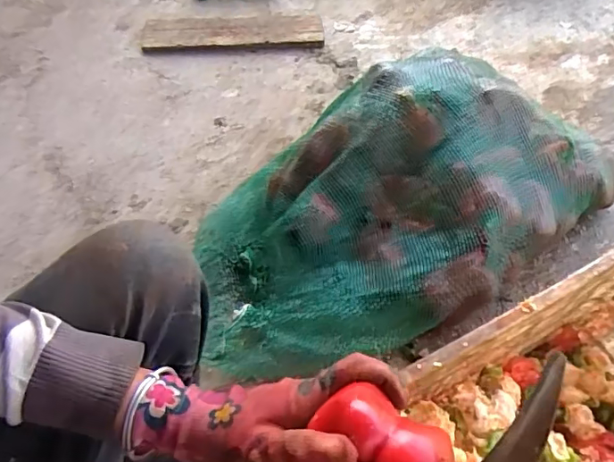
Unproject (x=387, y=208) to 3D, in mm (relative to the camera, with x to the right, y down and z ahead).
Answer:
(144, -40, 919)

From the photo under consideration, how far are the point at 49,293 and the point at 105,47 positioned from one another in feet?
3.89

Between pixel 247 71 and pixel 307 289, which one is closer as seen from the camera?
pixel 307 289

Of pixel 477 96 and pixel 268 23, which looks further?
pixel 268 23

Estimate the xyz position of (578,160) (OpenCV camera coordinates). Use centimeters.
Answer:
(48.9, -12.7, 93.4)

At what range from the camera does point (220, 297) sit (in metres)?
0.92

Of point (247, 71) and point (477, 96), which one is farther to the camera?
point (247, 71)

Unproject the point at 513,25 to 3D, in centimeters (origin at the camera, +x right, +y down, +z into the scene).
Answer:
(63.4, -63.0, 159.4)

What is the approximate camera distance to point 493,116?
0.92m

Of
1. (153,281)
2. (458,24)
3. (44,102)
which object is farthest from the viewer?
(458,24)

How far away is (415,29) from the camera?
154.4 centimetres

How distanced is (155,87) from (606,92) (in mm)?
1183

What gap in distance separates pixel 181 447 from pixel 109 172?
2.987ft

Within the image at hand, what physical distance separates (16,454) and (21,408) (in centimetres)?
5.1

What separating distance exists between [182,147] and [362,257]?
1.761ft

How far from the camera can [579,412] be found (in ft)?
2.16

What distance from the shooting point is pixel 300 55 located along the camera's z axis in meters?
1.43

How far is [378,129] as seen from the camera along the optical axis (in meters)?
0.93

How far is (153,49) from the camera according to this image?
4.574ft

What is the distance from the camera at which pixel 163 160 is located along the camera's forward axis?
1.15 m

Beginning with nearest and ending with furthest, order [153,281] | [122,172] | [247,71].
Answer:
1. [153,281]
2. [122,172]
3. [247,71]

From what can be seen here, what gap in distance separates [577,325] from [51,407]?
77.1cm

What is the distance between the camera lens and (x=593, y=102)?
4.406ft
